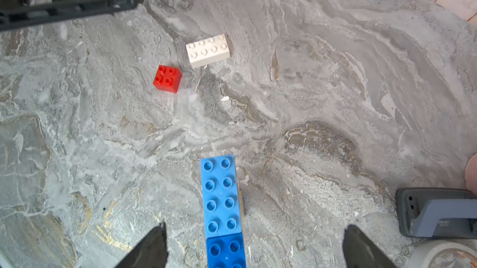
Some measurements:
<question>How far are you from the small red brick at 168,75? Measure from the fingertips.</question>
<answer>~30.4 cm</answer>
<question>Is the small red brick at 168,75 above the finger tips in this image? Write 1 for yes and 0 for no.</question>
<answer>1</answer>
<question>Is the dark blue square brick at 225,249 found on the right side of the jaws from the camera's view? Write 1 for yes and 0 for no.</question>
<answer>0</answer>
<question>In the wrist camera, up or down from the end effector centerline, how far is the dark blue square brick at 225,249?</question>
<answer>down 9.8 cm</answer>
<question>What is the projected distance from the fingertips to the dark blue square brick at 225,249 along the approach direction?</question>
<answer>~6.1 cm</answer>
